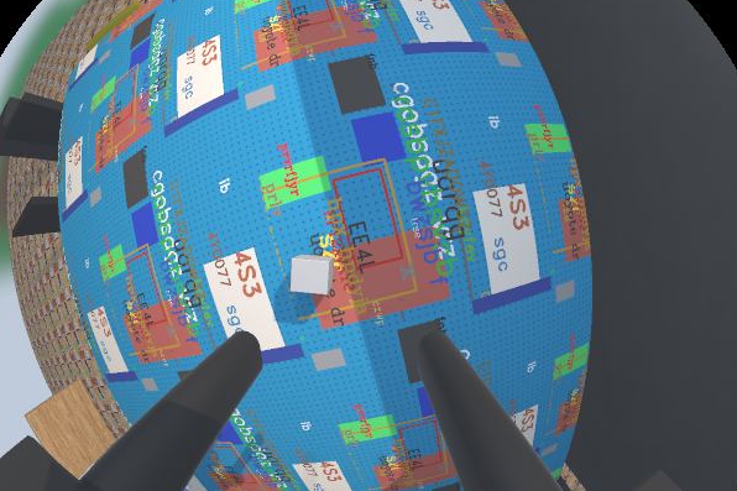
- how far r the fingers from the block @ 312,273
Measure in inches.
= 8.0
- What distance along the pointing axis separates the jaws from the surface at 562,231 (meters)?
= 0.248
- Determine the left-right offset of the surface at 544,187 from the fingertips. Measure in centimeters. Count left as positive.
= -28.8
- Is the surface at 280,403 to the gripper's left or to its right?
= left
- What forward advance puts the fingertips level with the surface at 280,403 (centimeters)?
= 25.2
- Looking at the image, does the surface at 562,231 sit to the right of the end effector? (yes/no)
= Yes
